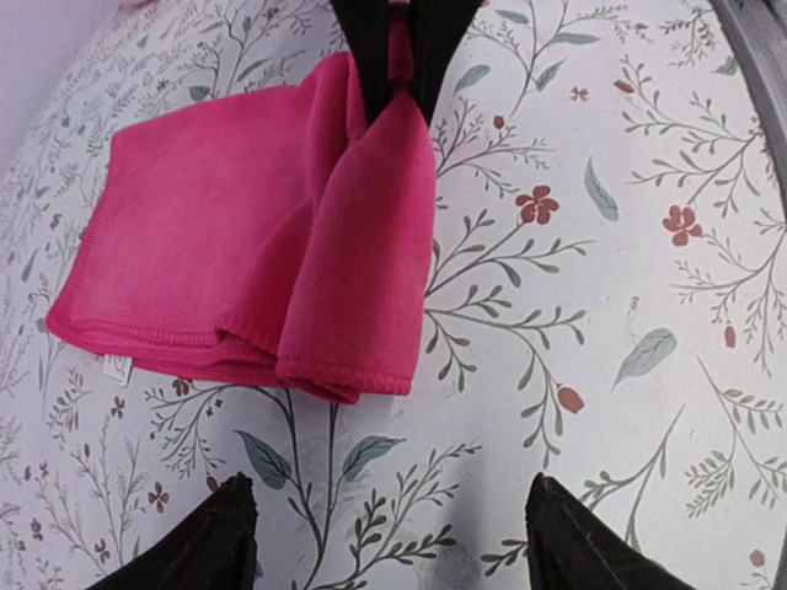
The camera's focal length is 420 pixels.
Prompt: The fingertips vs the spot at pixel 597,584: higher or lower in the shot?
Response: higher

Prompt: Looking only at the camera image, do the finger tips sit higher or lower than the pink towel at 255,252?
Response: lower

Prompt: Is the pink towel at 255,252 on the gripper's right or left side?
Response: left

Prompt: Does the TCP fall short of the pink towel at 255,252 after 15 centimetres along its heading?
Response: nope

